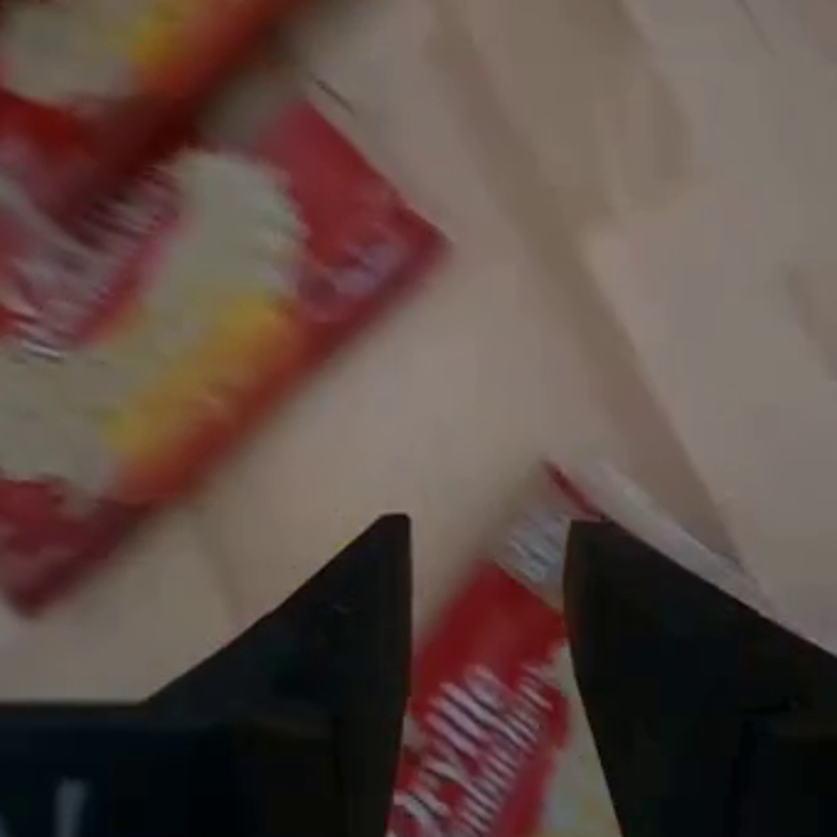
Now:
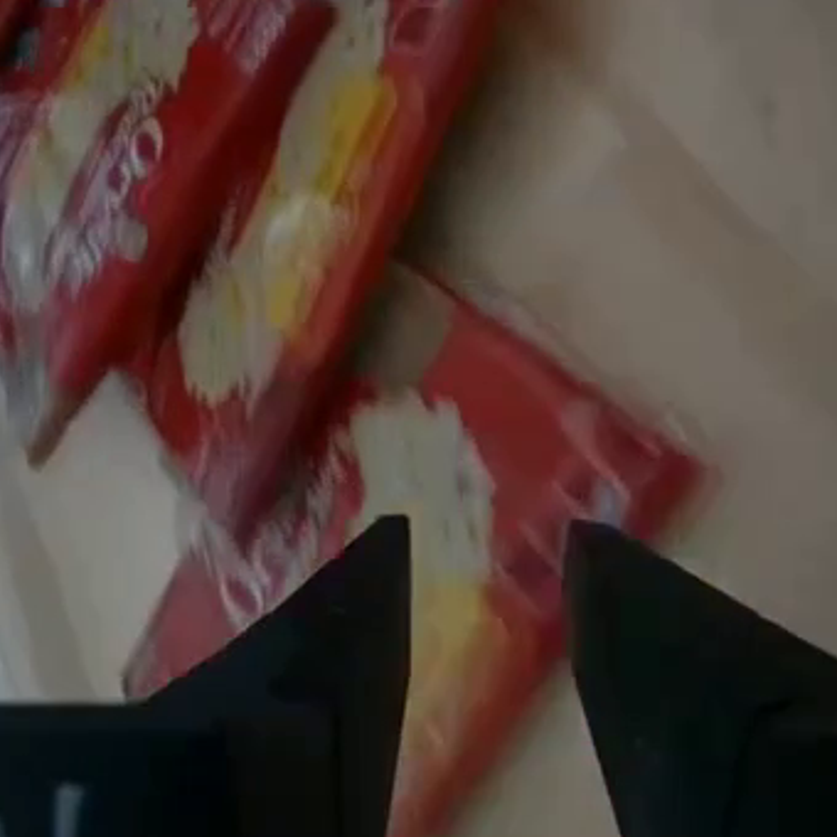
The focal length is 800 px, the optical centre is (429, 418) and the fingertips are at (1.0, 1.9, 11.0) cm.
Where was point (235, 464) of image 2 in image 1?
[60, 160]
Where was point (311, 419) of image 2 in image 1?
[146, 145]
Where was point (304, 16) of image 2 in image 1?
out of view
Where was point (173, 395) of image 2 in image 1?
out of view
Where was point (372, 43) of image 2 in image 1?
out of view
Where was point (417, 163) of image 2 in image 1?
out of view
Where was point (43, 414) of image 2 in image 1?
out of view
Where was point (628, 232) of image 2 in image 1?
[433, 85]
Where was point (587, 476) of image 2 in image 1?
[374, 235]
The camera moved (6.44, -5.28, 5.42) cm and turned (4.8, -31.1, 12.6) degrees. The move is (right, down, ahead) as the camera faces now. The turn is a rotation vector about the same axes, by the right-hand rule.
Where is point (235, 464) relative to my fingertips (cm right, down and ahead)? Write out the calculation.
Same point in image 1: (60, 160)
Lens distortion: small
Corrected for the turn = (60, 160) rotated by (-4.8, 31.1, -12.6) degrees = (483, 286)
Parallax in x = 483 - 235 = 248 px
Pixels from centre = 483 - 429 = 54 px
Depth = (focal length · move right - pixels from centre · move ahead) / parallax = (800 · 6.44 - 54 · 5.42) / 248 = (5152 - 292.68) / 248 = 4859.32 / 248 = 19.6 cm
Right of the camera = (x - centre x) · depth / focal length = (235 - 429) · 19.6 / 800 = -4.8 cm
Down from the camera = (y - centre y) · depth / focal length = (464 - 418) · 19.6 / 800 = 1.1 cm
Offset = (right, down, depth) - fingertips = (-4.8, 1.1, 19.6) - (1.0, 1.9, 11.0) = (-5.8, -0.8, 8.6) cm
Between the fingers? no
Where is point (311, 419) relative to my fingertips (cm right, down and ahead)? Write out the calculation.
Same point in image 1: (146, 145)
Lens distortion: small
Corrected for the turn = (146, 145) rotated by (-4.8, 31.1, -12.6) degrees = (550, 247)
Parallax in x = 550 - 311 = 239 px
Pixels from centre = 550 - 429 = 121 px
Depth = (focal length · move right - pixels from centre · move ahead) / parallax = (800 · 6.44 - 121 · 5.42) / 239 = (5152 - 655.82) / 239 = 4496.18 / 239 = 18.8 cm
Right of the camera = (x - centre x) · depth / focal length = (311 - 429) · 18.8 / 800 = -2.8 cm
Down from the camera = (y - centre y) · depth / focal length = (419 - 418) · 18.8 / 800 = 0.0 cm
Offset = (right, down, depth) - fingertips = (-2.8, 0.0, 18.8) - (1.0, 1.9, 11.0) = (-3.8, -1.9, 7.8) cm
Between the fingers? no
